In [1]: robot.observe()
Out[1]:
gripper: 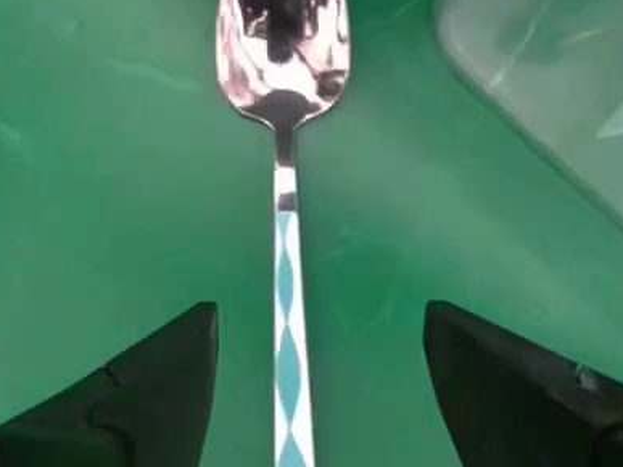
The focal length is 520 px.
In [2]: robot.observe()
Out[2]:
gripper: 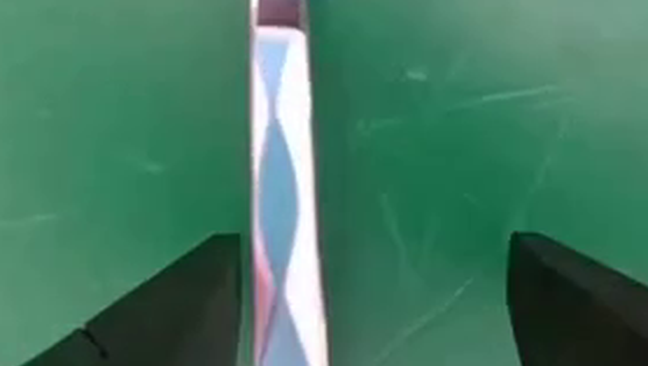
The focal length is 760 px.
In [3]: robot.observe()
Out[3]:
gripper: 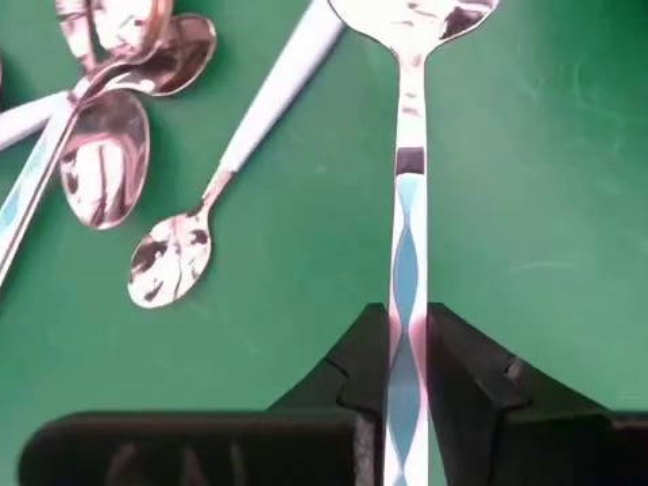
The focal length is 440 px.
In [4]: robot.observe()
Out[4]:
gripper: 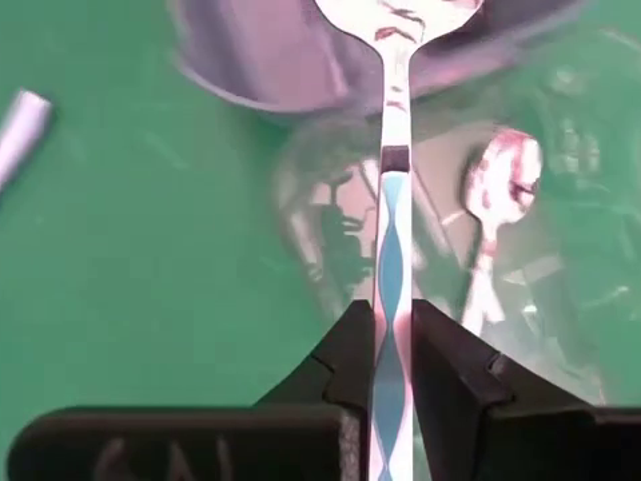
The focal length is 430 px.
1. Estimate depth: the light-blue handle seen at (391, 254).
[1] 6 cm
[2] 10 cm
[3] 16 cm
[2] 10 cm
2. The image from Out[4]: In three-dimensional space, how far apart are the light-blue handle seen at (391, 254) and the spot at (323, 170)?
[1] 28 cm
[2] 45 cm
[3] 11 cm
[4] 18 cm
[4] 18 cm
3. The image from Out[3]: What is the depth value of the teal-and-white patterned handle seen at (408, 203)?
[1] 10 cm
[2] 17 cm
[1] 10 cm
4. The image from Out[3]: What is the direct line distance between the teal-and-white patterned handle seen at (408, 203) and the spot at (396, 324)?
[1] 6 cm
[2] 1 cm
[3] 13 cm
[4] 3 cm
[4] 3 cm
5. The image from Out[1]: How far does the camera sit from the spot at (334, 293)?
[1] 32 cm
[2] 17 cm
[2] 17 cm
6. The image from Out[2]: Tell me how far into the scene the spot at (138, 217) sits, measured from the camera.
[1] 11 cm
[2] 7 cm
[1] 11 cm
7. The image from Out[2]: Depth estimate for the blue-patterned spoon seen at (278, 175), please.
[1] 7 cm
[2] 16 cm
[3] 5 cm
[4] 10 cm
[4] 10 cm
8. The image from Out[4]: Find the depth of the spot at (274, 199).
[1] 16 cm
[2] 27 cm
[2] 27 cm
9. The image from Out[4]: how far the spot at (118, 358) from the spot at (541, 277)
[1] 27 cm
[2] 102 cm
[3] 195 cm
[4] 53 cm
[1] 27 cm
